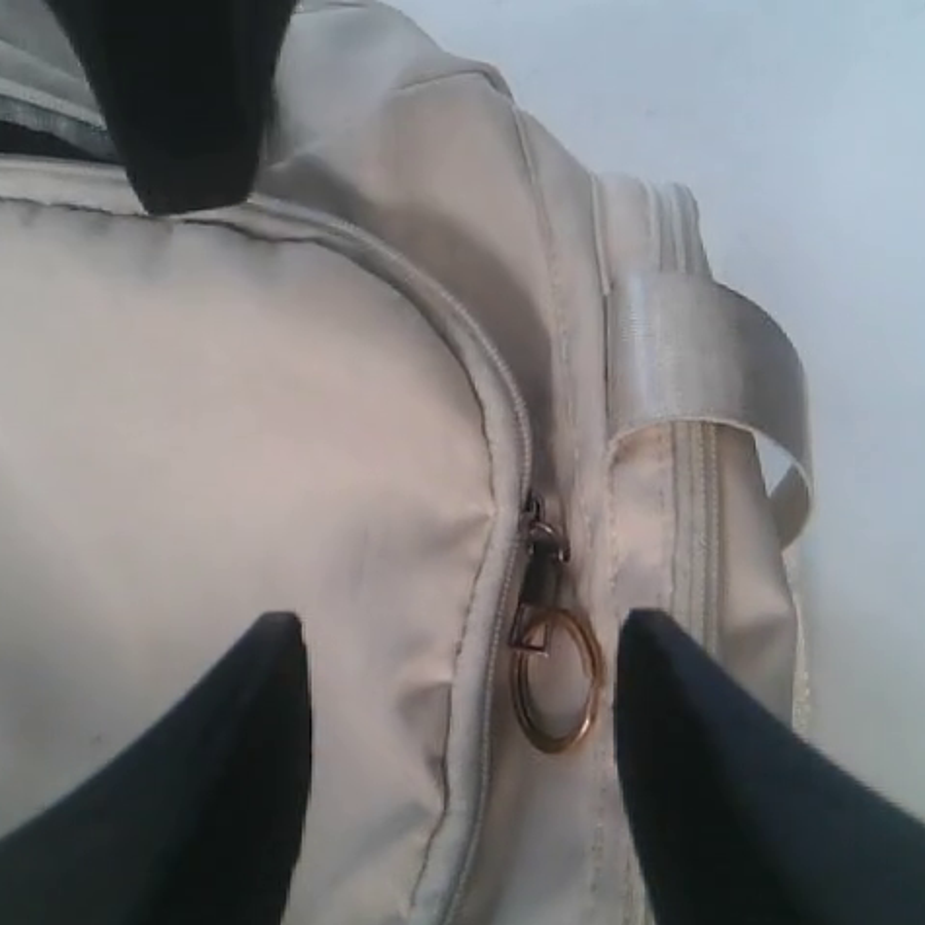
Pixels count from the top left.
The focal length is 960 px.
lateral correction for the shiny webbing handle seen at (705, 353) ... right
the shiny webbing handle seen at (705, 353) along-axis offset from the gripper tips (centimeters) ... 9
